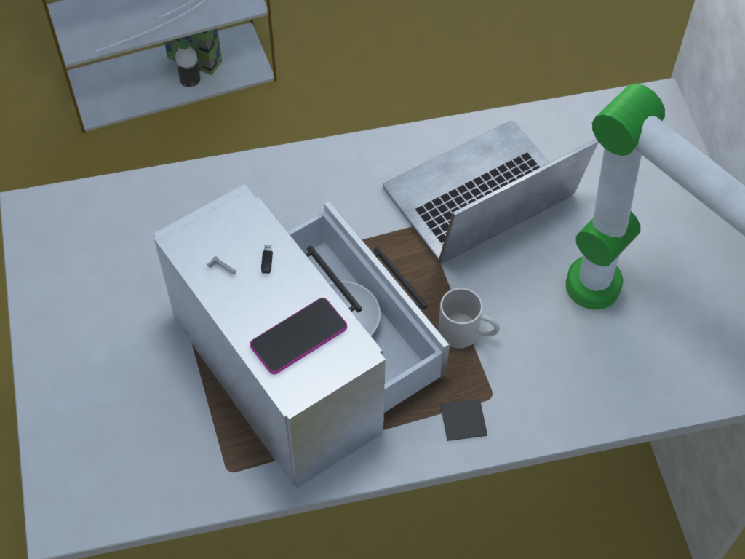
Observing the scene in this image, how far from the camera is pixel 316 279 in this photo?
6.628 ft

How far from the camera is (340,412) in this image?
1991 millimetres

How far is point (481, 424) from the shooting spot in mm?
2179

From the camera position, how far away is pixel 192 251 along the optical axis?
2048 mm

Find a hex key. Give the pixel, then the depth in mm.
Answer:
[221,264], 2026 mm

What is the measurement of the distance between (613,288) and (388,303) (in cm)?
41.8

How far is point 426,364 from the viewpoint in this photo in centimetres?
213.2

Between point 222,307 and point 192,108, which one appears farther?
point 192,108

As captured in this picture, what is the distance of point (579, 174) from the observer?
92.65 inches

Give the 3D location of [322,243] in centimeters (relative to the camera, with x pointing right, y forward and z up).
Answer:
(-9.3, 235.7, 6.8)

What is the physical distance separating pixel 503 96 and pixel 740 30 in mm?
1568

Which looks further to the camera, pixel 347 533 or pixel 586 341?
pixel 347 533

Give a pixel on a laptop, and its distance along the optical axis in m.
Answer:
(476, 178), 2.445 m

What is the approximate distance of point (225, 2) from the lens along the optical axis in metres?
3.593

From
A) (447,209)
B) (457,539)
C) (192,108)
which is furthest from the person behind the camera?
(192,108)

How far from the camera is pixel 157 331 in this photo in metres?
2.277

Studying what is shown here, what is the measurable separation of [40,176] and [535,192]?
183.2 centimetres

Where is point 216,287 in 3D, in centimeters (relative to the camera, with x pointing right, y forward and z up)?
(-25.0, 201.1, -1.3)

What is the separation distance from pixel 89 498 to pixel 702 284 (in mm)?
1168
